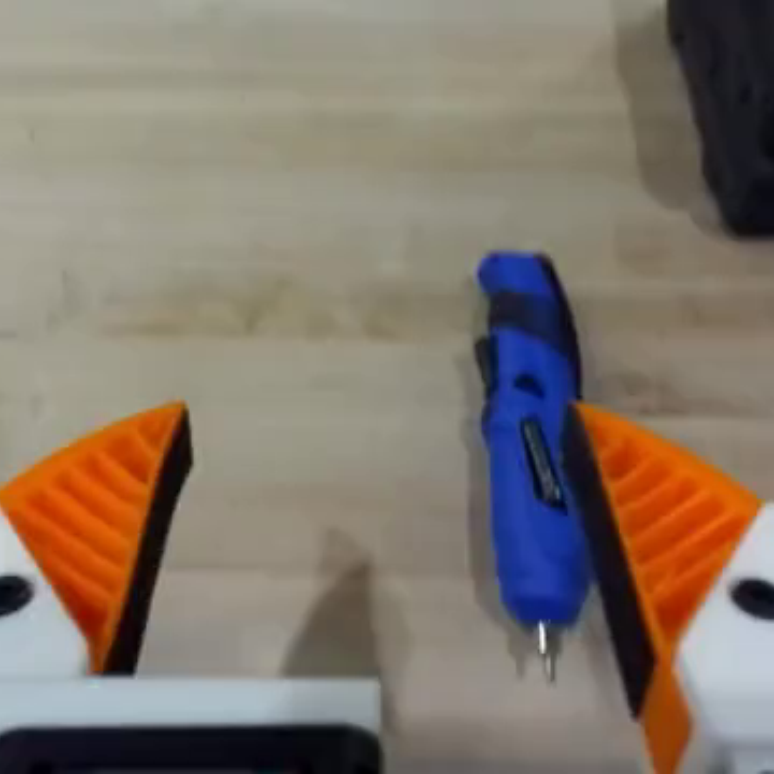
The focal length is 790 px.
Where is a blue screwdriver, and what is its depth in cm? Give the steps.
Position in the image: (525, 347)
Endpoints: (522, 255), (543, 663)
Apparent span = √((543 − 522)² + (663 − 255)²) = 409 px
Real span ≈ 21.0 cm
Distance = focal length × real span ÷ apparent span = 790 × 21.0 ÷ 409 = 40.6 cm
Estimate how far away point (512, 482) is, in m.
0.370
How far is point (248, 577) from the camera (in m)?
0.393
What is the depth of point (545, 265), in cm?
43.2
